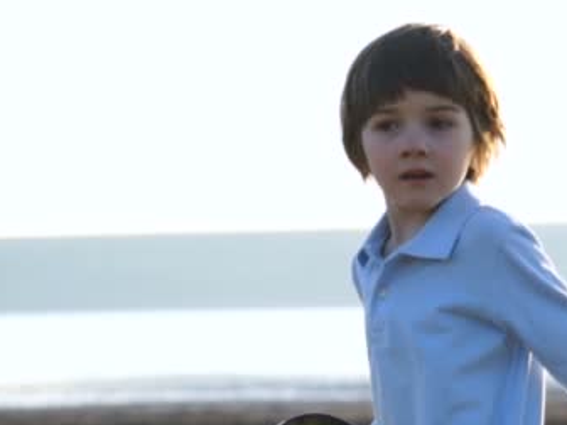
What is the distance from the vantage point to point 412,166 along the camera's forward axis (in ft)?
25.2

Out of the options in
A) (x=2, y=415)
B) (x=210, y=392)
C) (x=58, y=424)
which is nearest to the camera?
(x=58, y=424)

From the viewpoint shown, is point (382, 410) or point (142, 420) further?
point (142, 420)

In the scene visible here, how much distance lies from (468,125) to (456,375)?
43 centimetres

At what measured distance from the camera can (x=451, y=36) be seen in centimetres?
779

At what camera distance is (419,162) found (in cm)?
766

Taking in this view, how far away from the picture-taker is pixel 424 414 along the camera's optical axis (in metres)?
7.68

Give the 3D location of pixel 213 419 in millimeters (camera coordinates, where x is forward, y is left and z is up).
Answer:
(47927, 745, -2198)

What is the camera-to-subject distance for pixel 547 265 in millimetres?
7573

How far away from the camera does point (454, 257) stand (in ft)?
25.2

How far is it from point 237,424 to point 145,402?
78.1ft

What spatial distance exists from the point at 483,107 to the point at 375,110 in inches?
7.3

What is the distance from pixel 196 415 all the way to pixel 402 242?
140 feet

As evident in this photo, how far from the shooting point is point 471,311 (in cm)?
765

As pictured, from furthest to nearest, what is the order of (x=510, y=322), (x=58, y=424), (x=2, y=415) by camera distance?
(x=2, y=415), (x=58, y=424), (x=510, y=322)

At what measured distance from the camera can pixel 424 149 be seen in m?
7.63

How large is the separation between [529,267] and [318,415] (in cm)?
83

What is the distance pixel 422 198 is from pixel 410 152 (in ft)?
0.47

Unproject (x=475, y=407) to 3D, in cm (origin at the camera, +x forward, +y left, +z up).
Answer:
(761, -32, -33)

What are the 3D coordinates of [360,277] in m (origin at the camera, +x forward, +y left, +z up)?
(8.27, -0.14, -0.12)

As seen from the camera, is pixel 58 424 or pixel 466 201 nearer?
pixel 466 201

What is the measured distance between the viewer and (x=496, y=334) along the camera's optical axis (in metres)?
7.66
